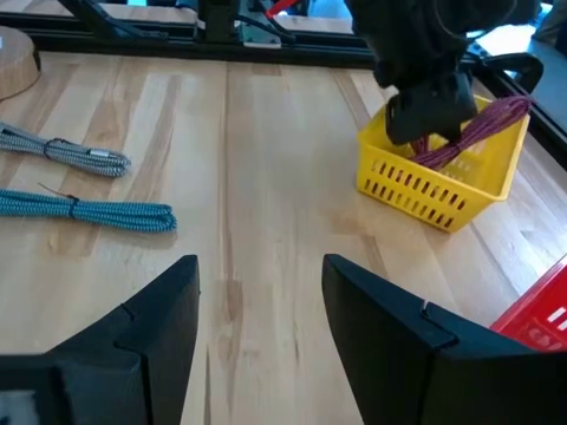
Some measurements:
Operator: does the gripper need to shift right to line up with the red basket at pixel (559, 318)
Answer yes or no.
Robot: Yes.
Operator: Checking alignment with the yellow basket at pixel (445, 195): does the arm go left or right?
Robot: Right.
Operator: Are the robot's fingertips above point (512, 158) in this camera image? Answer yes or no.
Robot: No.
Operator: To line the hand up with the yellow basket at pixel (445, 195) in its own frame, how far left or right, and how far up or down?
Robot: Right by 0.154 meters, down by 0.037 meters.
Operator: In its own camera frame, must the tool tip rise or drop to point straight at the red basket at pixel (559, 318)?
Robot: Down.
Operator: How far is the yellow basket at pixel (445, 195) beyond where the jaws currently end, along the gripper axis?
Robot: Roughly 0.185 meters.
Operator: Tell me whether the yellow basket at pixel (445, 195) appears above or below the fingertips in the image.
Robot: Above.
